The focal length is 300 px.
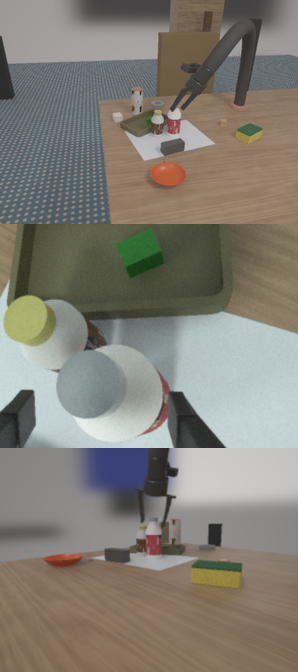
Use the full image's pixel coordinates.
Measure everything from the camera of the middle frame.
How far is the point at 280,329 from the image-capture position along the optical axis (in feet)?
0.87

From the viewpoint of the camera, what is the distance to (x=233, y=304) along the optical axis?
277 mm

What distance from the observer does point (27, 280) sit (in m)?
0.31

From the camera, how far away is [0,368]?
294mm

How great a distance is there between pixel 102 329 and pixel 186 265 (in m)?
0.10

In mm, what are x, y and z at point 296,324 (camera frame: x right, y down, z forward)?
(122, -10, 264)

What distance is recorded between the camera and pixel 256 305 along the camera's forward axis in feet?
0.90

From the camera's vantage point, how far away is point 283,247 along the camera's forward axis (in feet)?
0.93

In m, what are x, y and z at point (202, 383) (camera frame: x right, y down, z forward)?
(0.044, 0.040, 0.263)

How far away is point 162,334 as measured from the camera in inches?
10.97

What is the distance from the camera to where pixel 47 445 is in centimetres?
26.9
